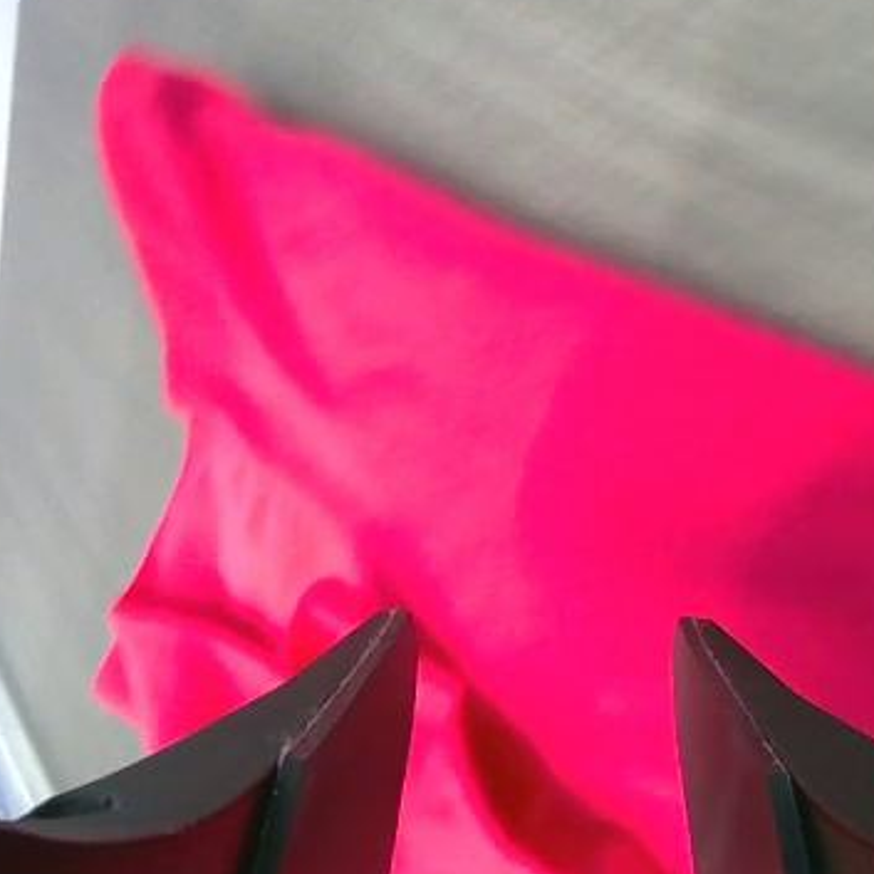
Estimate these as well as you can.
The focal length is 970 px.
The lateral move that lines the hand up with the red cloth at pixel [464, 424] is 0.7 inches left.
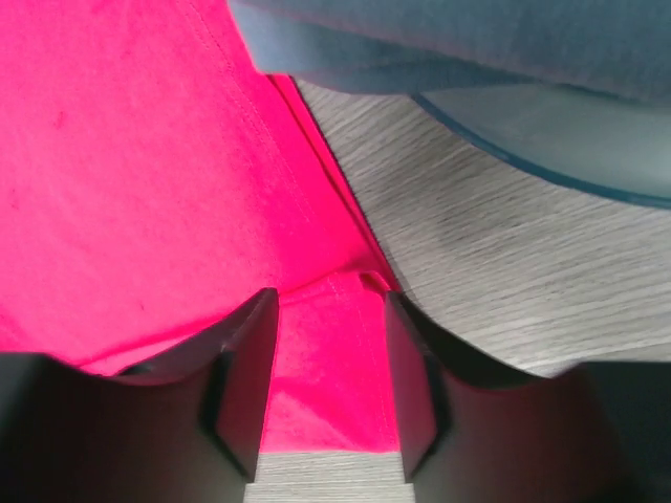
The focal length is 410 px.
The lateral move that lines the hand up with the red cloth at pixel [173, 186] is 3.5 inches left.
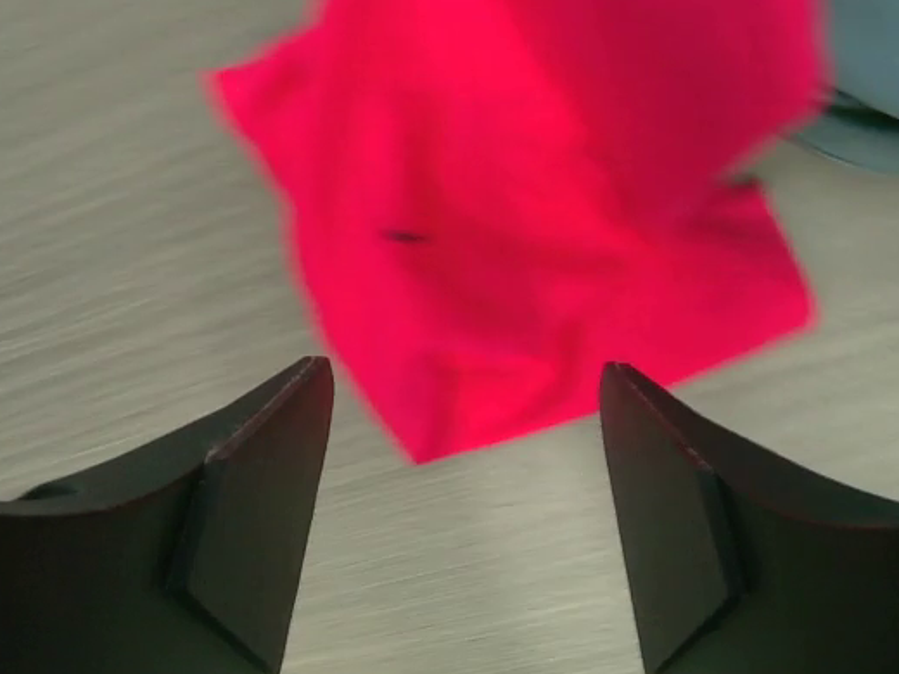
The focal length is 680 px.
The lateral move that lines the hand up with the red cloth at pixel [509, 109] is 0.7 inches right.
